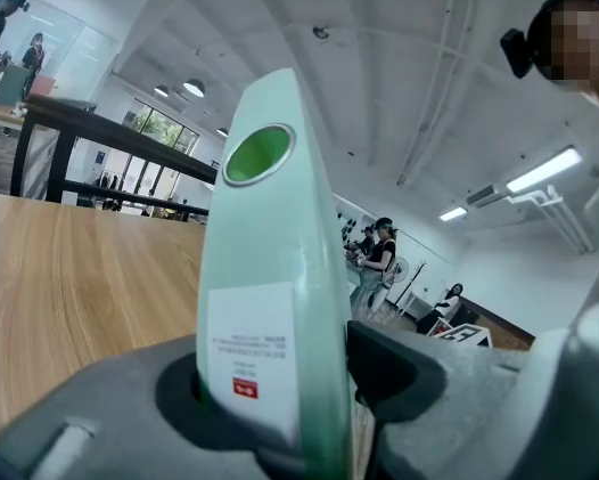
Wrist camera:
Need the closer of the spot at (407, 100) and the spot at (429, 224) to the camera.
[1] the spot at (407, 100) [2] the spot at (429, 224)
1
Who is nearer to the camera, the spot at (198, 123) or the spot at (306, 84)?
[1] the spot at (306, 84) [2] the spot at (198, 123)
1
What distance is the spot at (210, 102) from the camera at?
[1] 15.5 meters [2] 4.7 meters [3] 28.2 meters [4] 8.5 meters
2
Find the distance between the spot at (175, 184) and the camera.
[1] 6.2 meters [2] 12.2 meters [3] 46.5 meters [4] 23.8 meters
1
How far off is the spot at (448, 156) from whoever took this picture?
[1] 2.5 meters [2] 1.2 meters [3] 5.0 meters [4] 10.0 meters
1
